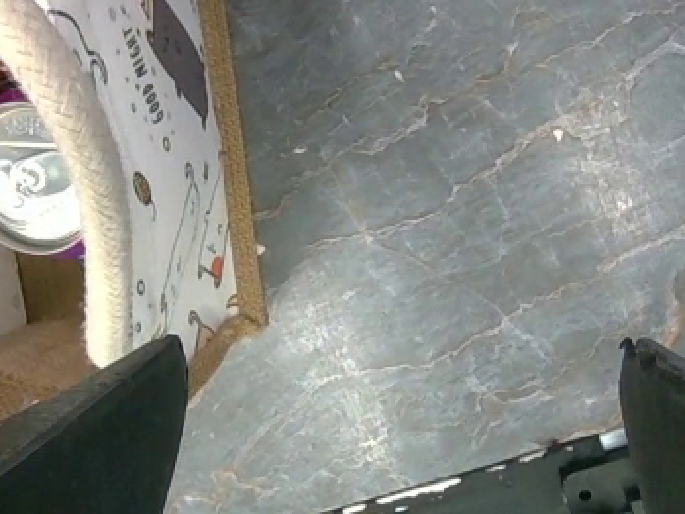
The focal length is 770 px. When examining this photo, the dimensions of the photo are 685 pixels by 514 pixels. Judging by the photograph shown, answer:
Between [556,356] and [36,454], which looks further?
[556,356]

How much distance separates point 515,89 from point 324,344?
158 mm

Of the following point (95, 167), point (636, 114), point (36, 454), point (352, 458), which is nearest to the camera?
point (36, 454)

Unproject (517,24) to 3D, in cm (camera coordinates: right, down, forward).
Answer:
(7.9, -10.4, 34.1)

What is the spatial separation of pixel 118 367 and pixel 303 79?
26.0 cm

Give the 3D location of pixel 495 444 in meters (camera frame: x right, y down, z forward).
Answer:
(0.080, 0.098, 0.393)

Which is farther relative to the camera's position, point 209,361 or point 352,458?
point 352,458

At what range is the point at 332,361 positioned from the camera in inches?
15.70

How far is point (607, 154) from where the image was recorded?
34.7 centimetres

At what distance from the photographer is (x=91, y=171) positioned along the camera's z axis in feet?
0.481

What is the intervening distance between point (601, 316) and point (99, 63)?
0.251 meters

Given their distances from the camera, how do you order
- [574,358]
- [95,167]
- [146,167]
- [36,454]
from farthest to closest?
[574,358] → [146,167] → [95,167] → [36,454]

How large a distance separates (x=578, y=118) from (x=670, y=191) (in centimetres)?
5.5

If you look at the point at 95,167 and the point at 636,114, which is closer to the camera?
the point at 95,167

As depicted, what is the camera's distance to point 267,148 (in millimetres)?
378

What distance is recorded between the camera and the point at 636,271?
35.7 cm

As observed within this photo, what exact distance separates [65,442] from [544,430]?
1.068 feet

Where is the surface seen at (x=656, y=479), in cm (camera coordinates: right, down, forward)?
(5.3, 3.7, 12.3)

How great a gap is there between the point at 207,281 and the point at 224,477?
0.431 ft

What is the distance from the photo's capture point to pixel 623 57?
0.336 meters

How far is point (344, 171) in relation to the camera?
373 mm

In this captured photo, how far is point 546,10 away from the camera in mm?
337

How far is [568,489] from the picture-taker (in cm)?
38.1
